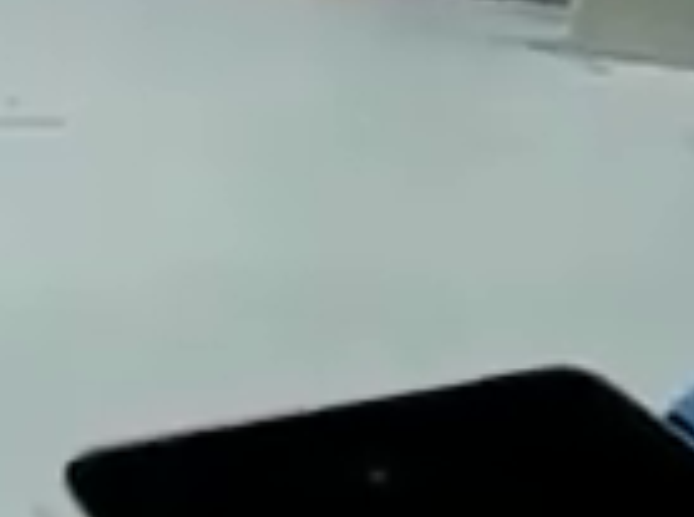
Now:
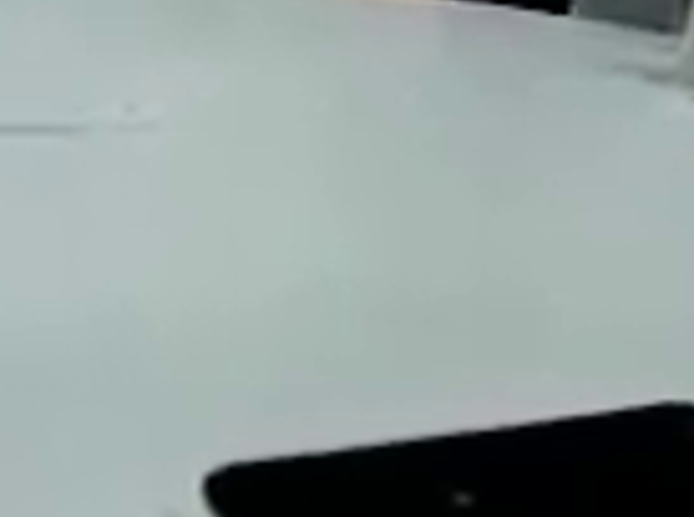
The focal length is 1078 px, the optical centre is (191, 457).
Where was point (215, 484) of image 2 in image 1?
[77, 471]
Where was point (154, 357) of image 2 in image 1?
[26, 351]
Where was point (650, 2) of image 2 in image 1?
out of view
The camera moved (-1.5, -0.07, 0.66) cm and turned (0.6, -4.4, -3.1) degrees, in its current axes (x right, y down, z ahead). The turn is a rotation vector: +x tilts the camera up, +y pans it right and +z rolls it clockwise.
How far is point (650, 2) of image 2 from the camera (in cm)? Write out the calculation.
Match in image 1: out of view, so can't triangulate
Depth by eye ≈ 148.1 cm
